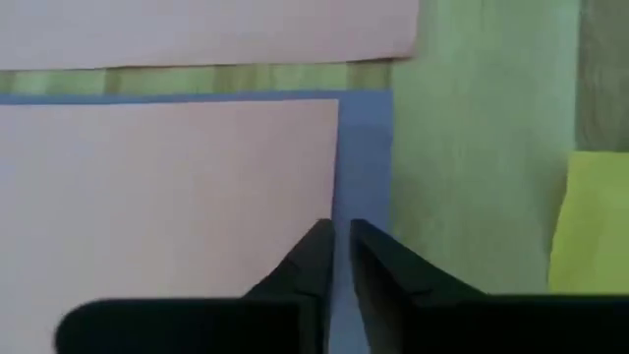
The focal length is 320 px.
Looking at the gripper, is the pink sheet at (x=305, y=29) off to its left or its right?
Left

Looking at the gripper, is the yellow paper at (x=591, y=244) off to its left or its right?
Right

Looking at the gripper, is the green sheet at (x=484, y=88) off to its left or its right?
Right

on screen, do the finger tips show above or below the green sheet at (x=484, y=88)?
Below

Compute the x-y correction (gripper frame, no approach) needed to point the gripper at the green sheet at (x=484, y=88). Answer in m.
0.065 m to the right, 0.045 m up

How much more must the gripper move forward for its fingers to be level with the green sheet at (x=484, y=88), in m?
0.052 m

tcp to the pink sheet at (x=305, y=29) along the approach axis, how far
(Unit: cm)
8.5 cm

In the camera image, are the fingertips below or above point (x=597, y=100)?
Below

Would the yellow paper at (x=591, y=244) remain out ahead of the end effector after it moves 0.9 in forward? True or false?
False

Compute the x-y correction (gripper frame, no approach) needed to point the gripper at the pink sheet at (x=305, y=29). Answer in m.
0.016 m to the left, 0.073 m up

